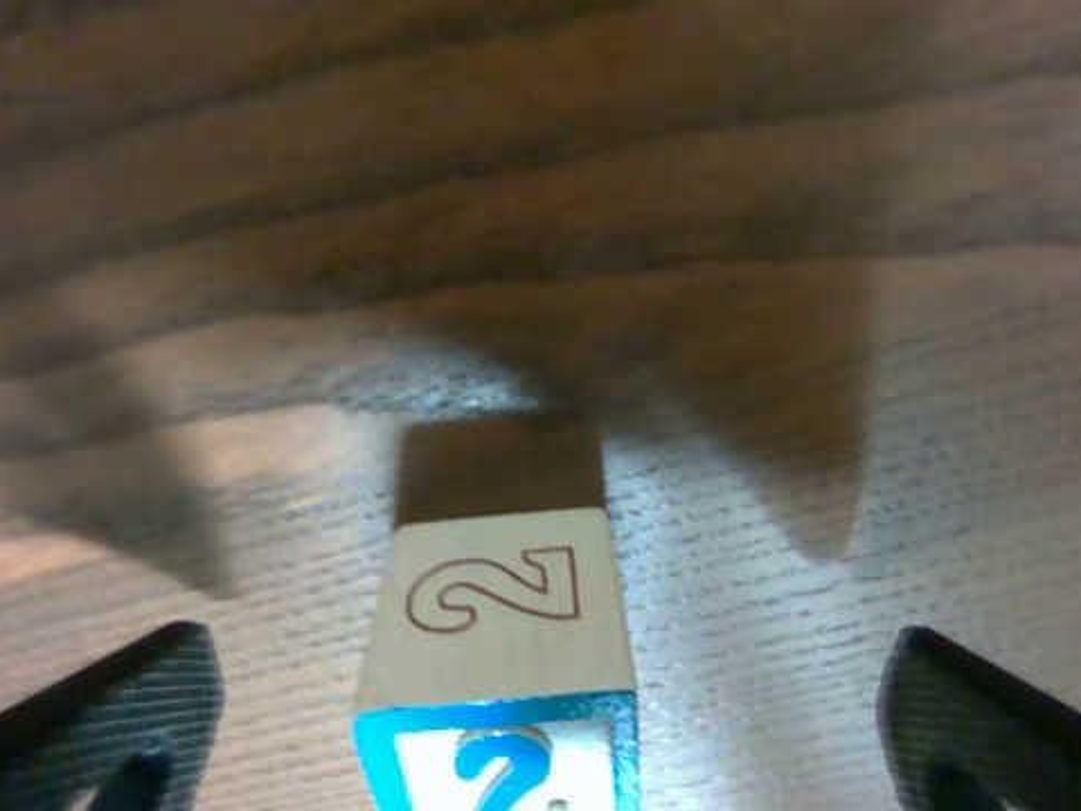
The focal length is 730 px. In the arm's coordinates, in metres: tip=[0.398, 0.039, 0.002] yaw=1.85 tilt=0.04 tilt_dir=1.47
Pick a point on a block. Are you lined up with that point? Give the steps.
Block: pixel (496, 713)
Where the gripper would land: (537, 665)
Offset right in the image ≈ -0.005 m
Offset up in the image ≈ 0.013 m (as if seen from straight overhead; perspective puts the point's pixel below the landing spot)
Image right, in the arm's axes = (cos(yaw), sin(yaw)) = (cos(1.85), sin(1.85)) = (-0.276, 0.961)
Image up, in the arm's axes = (-sin(yaw), cos(yaw)) = (-0.961, -0.276)
Move = offset right * image right + offset up * image up = -0.005 * (-0.276, 0.961) + 0.013 * (-0.961, -0.276) = (-0.011, -0.008) m
Target = tip + move = (0.398, 0.039) + (-0.011, -0.008) = (0.387, 0.031) m
Length of the move = sqrt((-0.011)^2 + (-0.008)^2) = 0.014 m
Lined up (within 0.02 m)? 0.014 < 0.02, so yes
